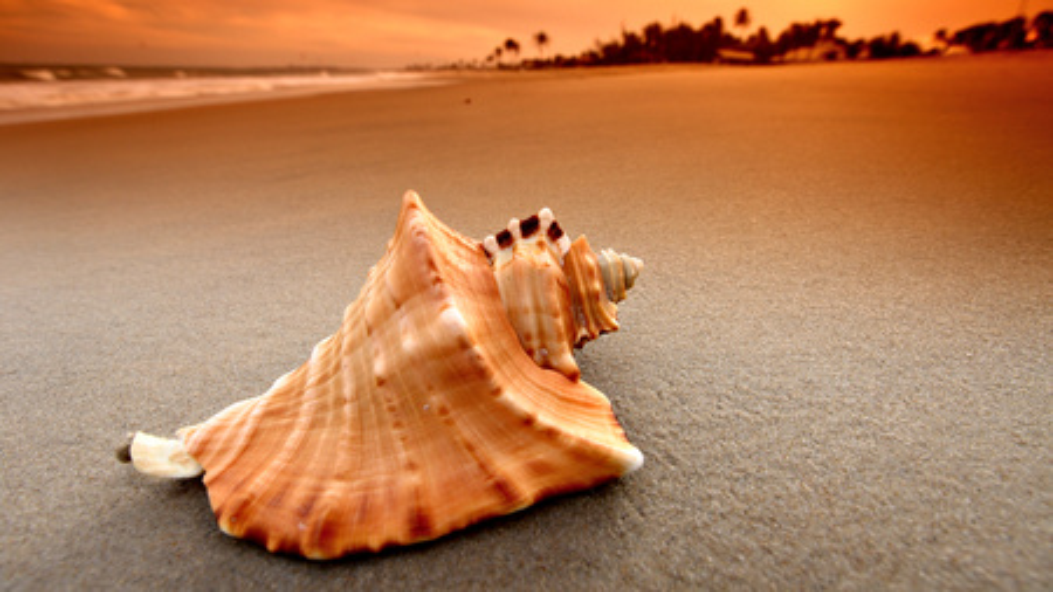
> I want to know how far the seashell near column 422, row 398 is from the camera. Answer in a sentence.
That's 17.2cm.
